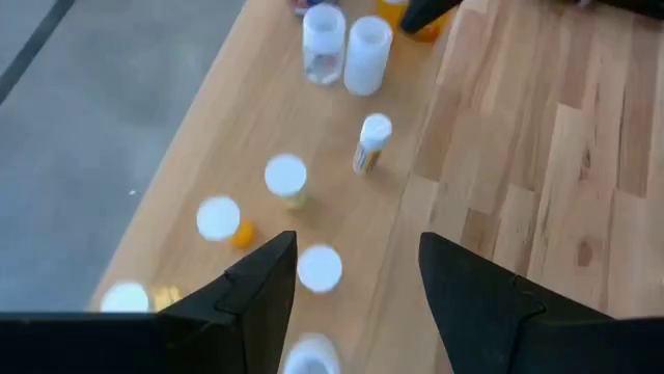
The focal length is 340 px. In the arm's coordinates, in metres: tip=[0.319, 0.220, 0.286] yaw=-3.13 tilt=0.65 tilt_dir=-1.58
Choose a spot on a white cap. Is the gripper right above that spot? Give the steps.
White cap: at (218, 217)
Spot straight below the gripper: (346, 276)
Gap right in the image ≈ -0.080 m
Gap up in the image ≈ 0.031 m
Image right, in the arm's axes = (cos(yaw), sin(yaw)) = (cos(-3.13), sin(-3.13)) = (-1.000, -0.012)
Image up, in the arm's axes = (-sin(yaw), cos(yaw)) = (0.012, -1.000)
Move = gap right × image right + gap up × image up = -0.080 × (-1.000, -0.012) + 0.031 × (0.012, -1.000) = (0.080, -0.030) m
Goal = tip + move = (0.319, 0.220) + (0.080, -0.030) = (0.399, 0.190) m
Distance to move = √(0.080² + (-0.030)²) = 0.085 m
Lined up (within 0.02 m)? 0.085 ≥ 0.02, so no
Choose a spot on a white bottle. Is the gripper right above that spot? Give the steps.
White bottle: at (369, 39)
Spot straight below the gripper: (346, 276)
Gap right in the image ≈ 0.017 m
Gap up in the image ≈ 0.166 m
Image right, in the arm's axes = (cos(yaw), sin(yaw)) = (cos(-3.13), sin(-3.13)) = (-1.000, -0.012)
Image up, in the arm's axes = (-sin(yaw), cos(yaw)) = (0.012, -1.000)
Move = gap right × image right + gap up × image up = 0.017 × (-1.000, -0.012) + 0.166 × (0.012, -1.000) = (-0.015, -0.166) m
Goal = tip + move = (0.319, 0.220) + (-0.015, -0.166) = (0.304, 0.054) m
Distance to move = √((-0.015)² + (-0.166)²) = 0.167 m
Lined up (within 0.02 m)? 0.167 ≥ 0.02, so no
